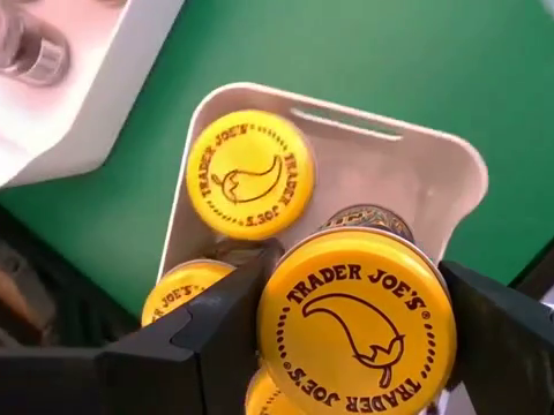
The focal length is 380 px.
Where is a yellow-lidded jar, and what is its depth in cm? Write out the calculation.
Position in the image: (196, 274)
Edge pixels: (142, 310), (217, 260)
Span in the image = √((217 − 142)² + (310 − 260)²) = 90 px
True span ≈ 3.5 cm
Depth = focal length × true span ÷ span in the image = 380 × 3.5 ÷ 90 = 14.8 cm
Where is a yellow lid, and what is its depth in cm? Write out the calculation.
Position in the image: (251, 161)
Edge pixels: (186, 175), (314, 175)
Span in the image = 314 − 186 = 128 px
True span ≈ 4.8 cm
Depth = focal length × true span ÷ span in the image = 380 × 4.8 ÷ 128 = 14.2 cm
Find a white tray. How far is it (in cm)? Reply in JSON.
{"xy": [35, 134], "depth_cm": 24.6}
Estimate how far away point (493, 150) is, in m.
0.244
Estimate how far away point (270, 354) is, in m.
0.084
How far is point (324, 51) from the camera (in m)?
0.240
